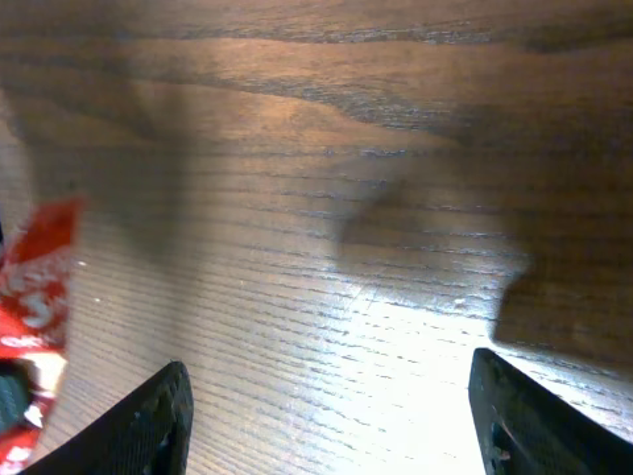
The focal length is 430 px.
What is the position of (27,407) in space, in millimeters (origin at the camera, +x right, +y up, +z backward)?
(-79, -46, -117)

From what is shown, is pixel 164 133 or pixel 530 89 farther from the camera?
pixel 164 133

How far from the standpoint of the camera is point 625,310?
0.292 ft

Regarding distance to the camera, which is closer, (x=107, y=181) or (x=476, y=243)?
(x=476, y=243)

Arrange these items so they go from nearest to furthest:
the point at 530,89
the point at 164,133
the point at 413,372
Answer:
the point at 530,89 → the point at 413,372 → the point at 164,133

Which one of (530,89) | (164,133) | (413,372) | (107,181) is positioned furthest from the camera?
(107,181)

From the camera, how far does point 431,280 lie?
11.0 cm

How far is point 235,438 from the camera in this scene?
16.2 centimetres

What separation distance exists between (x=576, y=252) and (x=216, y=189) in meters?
0.10

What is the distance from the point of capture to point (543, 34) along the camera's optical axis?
8.7 cm

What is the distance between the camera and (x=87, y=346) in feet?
0.67

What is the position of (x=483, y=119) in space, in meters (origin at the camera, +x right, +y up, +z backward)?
(0.038, 0.027, -0.096)

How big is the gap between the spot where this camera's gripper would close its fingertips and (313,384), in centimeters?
4.4

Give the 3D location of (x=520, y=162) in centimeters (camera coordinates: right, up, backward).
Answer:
(4.5, 1.7, -9.4)

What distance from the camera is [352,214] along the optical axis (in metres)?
0.12

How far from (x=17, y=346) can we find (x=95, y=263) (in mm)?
81

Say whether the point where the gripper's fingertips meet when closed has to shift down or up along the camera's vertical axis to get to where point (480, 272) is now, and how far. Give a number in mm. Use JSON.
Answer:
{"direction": "up", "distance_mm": 26}

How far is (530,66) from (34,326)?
132 millimetres

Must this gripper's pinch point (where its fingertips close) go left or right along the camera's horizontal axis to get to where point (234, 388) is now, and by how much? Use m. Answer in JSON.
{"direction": "left", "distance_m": 0.031}

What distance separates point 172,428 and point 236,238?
2.68 inches

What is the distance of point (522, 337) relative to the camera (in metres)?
0.10

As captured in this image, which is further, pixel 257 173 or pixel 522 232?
pixel 257 173

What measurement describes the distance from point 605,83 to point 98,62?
0.536 feet

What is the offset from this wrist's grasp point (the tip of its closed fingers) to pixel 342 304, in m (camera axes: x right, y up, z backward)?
(0.007, 0.015, -0.031)

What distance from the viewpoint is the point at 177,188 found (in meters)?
0.15

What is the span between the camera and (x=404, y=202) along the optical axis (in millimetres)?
110

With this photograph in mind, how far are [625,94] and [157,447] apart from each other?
113mm
